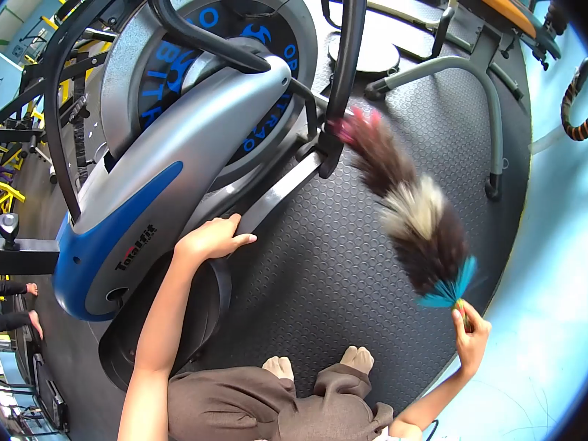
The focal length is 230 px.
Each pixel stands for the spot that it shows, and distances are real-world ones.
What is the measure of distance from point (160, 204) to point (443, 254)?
16.44 inches

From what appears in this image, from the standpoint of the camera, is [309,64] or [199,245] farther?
[309,64]

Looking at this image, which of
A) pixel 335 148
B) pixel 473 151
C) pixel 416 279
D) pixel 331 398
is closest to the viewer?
pixel 331 398

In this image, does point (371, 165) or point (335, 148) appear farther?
point (335, 148)

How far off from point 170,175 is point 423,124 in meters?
0.664

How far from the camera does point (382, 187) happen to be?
0.300 m

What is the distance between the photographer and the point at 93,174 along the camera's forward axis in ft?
0.787

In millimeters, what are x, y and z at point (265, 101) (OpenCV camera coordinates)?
(-43, -191, 327)

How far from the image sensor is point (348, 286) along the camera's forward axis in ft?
1.681

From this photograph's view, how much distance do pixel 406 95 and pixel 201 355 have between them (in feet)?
3.324

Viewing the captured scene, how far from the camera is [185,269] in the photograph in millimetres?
247

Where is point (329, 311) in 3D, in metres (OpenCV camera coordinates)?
(0.086, 0.219, 0.511)

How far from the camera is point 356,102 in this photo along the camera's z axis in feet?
1.983

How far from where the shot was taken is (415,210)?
0.282m

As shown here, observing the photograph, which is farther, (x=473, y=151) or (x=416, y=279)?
(x=473, y=151)

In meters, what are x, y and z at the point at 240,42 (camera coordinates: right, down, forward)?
(-0.079, -0.279, 0.267)

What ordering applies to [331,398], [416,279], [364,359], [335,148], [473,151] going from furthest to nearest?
[473,151], [364,359], [335,148], [416,279], [331,398]

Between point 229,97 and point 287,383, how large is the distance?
59.8cm

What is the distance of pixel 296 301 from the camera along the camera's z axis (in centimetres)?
52.8

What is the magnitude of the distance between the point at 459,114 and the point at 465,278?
595mm

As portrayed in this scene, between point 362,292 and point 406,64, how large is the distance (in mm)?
772

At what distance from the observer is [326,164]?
40.4 centimetres

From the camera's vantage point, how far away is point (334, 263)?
52.9 centimetres
